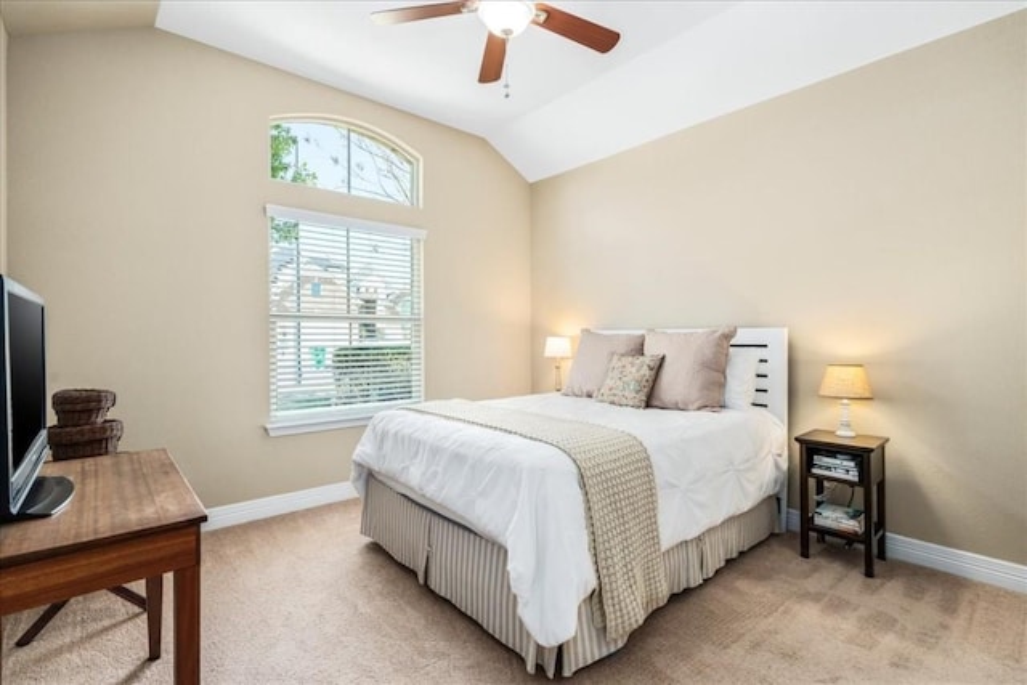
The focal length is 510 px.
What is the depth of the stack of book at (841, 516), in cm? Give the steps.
Opposite edges: (813, 513), (864, 523)
Real size ≈ 28.4 cm
Size in pixels = √((864 − 813)² + (523 − 513)²) = 52 px
Distance from the camera = focal length × real size ÷ size in pixels = 510 × 28.4 ÷ 52 = 278.5 cm
